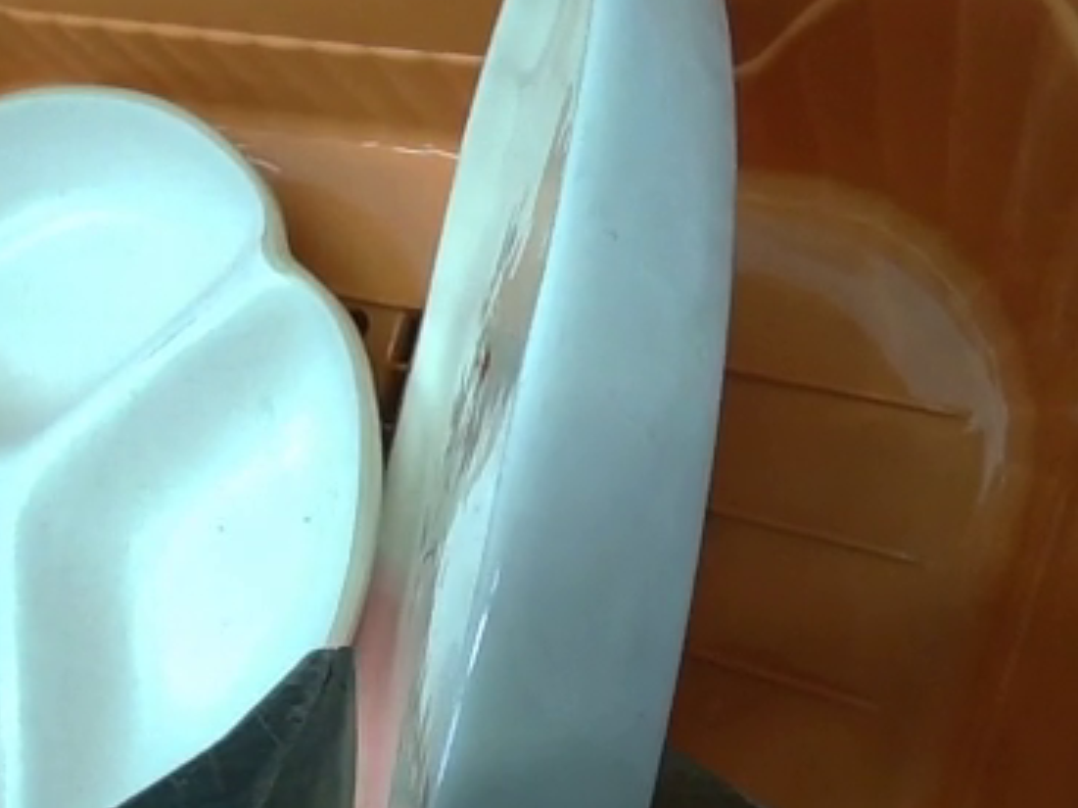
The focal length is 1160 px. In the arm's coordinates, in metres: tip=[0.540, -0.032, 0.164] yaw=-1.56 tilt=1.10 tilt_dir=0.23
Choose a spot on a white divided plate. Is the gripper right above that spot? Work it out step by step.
White divided plate: at (51, 495)
Where the gripper would land: (638, 698)
Error right in the image ≈ -0.148 m
Error up in the image ≈ 0.053 m
Image right, in the arm's axes = (cos(yaw), sin(yaw)) = (cos(-1.56), sin(-1.56)) = (0.011, -1.000)
Image up, in the arm's axes = (-sin(yaw), cos(yaw)) = (1.000, 0.011)
Move = error right * image right + error up * image up = -0.148 * (0.011, -1.000) + 0.053 * (1.000, 0.011) = (0.051, 0.149) m
New position = tip + move = (0.540, -0.032) + (0.051, 0.149) = (0.591, 0.117) m
Distance to move = sqrt(0.051^2 + 0.149^2) = 0.157 m
Lined up (within 0.02 m)? 0.157 >= 0.02, so no
